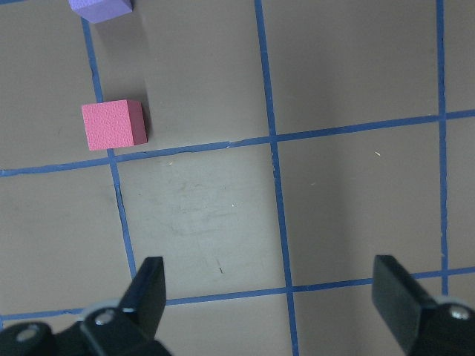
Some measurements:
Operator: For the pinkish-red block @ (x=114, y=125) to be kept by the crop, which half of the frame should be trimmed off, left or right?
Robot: right
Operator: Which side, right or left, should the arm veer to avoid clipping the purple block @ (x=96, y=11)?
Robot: right
